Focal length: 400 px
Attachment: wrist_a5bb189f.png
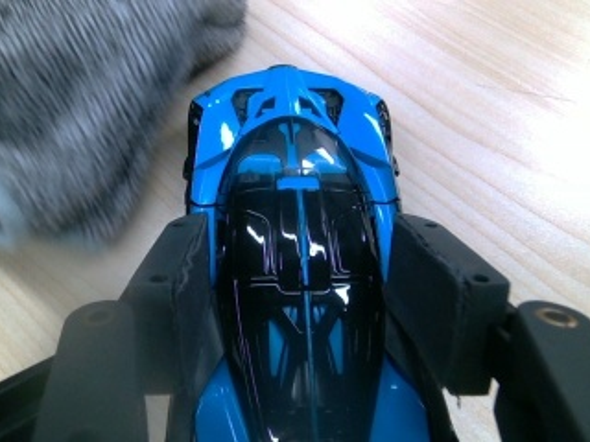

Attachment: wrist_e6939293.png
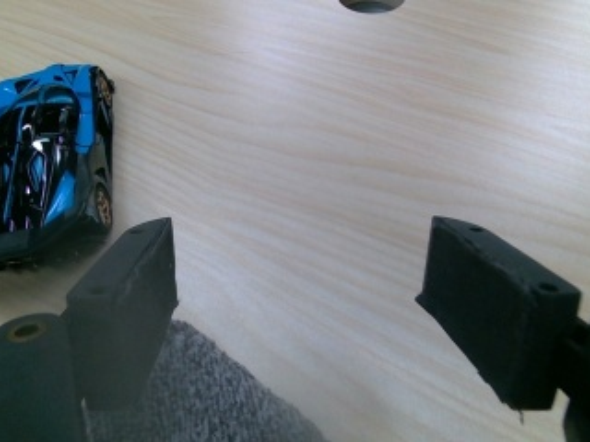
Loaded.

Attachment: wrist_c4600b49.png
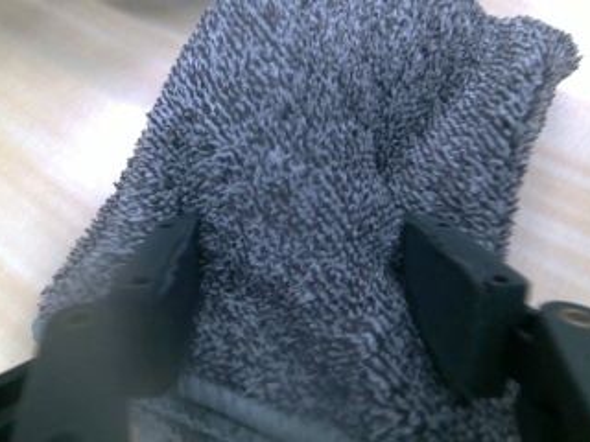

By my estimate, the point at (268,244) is 90mm from the camera.
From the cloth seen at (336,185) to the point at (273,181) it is 14mm.
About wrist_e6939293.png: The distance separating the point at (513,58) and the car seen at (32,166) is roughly 279mm.
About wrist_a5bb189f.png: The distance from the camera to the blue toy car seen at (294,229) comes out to 101mm.
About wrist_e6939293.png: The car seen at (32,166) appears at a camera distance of 175mm.
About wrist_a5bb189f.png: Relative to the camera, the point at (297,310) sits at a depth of 95mm.
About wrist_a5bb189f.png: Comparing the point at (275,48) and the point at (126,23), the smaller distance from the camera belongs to the point at (126,23).
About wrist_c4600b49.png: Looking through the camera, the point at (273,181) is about 93mm away.
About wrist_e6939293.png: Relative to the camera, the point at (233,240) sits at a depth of 187mm.
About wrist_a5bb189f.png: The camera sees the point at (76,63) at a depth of 117mm.
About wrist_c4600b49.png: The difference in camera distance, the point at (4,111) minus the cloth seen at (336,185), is 36mm.
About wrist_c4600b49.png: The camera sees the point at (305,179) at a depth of 93mm.
